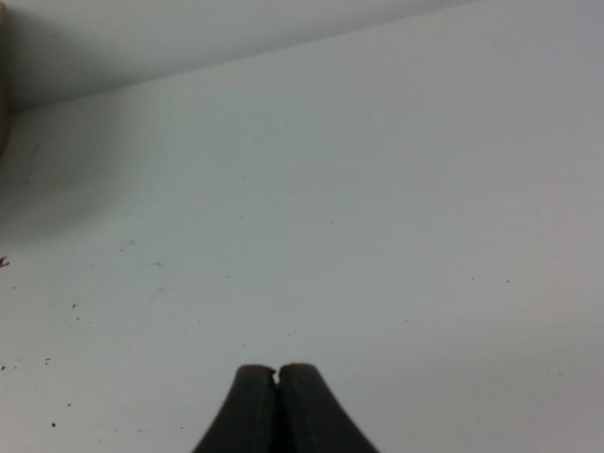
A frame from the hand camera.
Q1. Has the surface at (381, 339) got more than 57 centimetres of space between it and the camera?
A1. No.

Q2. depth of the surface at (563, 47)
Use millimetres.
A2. The depth is 503 millimetres.

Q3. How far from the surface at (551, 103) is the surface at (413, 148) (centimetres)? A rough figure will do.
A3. approx 9 centimetres

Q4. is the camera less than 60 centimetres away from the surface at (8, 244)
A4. Yes.

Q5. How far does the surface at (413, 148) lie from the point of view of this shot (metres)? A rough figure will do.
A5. Approximately 0.44 metres.

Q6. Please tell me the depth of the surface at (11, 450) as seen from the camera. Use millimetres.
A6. I'd say 300 millimetres.

